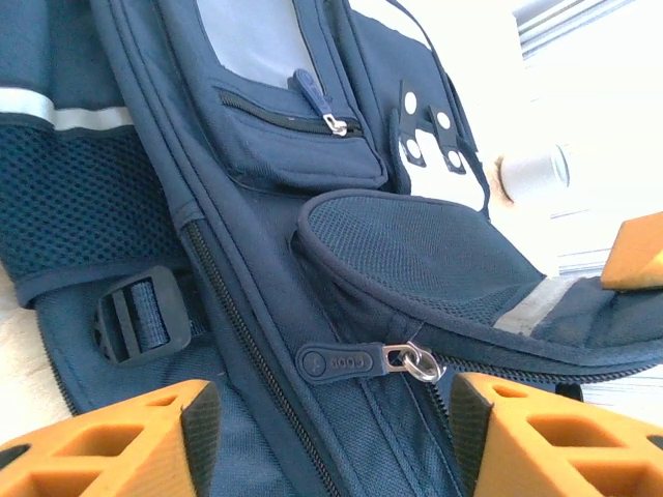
Going by the picture, should the backpack located at (220,165) be shifted right or left to make it more off-centre?
Answer: left
To group a napkin with the zip located at (201,249), which side of the photo, right or left, should it be placed on?
Answer: left
Tapping the backpack located at (220,165) on its left edge sends it which way, away from the centre or toward the centre of the image?
Answer: toward the centre
To nudge the zip located at (201,249) with the gripper, which way should the gripper head, right or left, from the camera's view?
Answer: left
